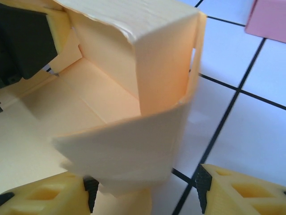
In camera coordinates, the point at column 25, row 38 has a depth of 5 in.
The pale yellow paper box at column 134, row 112 is at a depth of 7 in.
Relative to the camera, the white tiled worktop at column 250, row 134 sits at a depth of 6 in.
Looking at the point at column 79, row 74 and the point at column 69, row 192, the one further back is the point at column 79, row 74.
Of the point at column 255, row 129 and the point at column 265, row 191, the one sitting further away is the point at column 255, row 129.
The Euclidean distance from the white tiled worktop at column 250, row 134 to the pale yellow paper box at column 134, row 112 measures 4 in.
